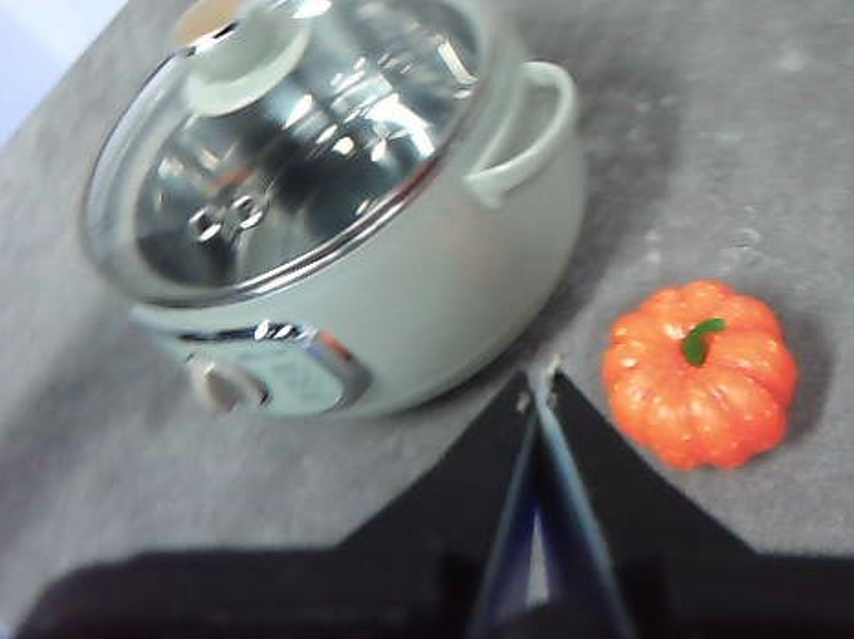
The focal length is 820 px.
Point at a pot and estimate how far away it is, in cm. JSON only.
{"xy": [334, 202], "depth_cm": 54.0}
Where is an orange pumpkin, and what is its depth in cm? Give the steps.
Position in the image: (697, 363)
Edge pixels: (608, 400), (790, 354)
Size in pixels = sqrt((790 - 608)**2 + (400 - 354)**2) = 188 px
Real size ~ 7.7 cm
Distance = focal length * real size / size in pixels = 820 * 7.7 / 188 = 33.6 cm
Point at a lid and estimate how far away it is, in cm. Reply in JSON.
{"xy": [306, 101], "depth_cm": 51.3}
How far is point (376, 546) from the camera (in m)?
0.078
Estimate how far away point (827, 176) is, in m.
0.432
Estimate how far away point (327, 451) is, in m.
0.452
